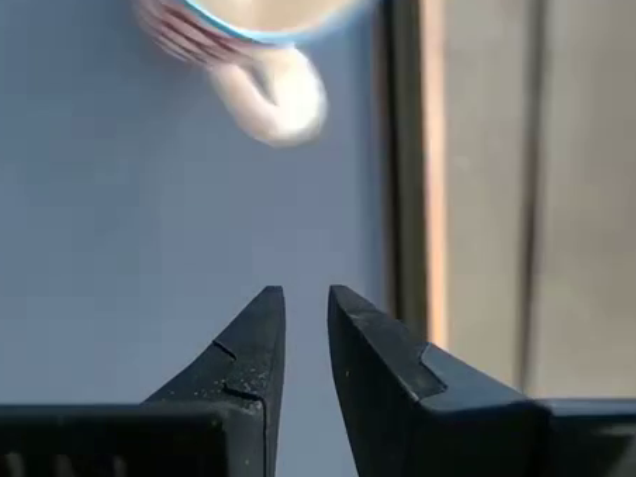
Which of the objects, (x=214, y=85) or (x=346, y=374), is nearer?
(x=346, y=374)

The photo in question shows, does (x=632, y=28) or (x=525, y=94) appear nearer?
(x=525, y=94)

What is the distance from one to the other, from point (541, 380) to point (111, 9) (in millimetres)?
1897

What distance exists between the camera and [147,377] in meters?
0.26

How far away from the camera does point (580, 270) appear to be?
1748 mm

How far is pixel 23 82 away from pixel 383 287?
0.25 m

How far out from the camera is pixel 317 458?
1.062 ft

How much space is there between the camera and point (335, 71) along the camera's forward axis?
0.28 meters

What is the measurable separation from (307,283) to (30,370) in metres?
0.17

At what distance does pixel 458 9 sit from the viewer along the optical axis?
4.340 feet

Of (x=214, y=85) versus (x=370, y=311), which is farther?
(x=214, y=85)

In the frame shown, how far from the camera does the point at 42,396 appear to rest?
237 millimetres

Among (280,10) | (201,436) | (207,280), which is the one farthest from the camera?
(207,280)

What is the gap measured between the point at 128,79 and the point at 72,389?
0.566 ft

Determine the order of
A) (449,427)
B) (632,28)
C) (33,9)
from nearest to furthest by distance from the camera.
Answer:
(449,427) < (33,9) < (632,28)

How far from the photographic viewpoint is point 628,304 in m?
1.91

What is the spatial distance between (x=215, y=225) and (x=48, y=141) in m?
0.10

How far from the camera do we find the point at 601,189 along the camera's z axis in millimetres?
1725

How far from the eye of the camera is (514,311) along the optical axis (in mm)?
1629

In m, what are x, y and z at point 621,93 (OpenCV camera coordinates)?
(1.049, -0.505, 1.686)

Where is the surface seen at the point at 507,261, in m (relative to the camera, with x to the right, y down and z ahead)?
(0.618, 0.074, 1.570)

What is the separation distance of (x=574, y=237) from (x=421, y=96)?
163.5 cm

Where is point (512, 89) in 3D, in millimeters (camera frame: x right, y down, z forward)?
(595, -459, 1462)
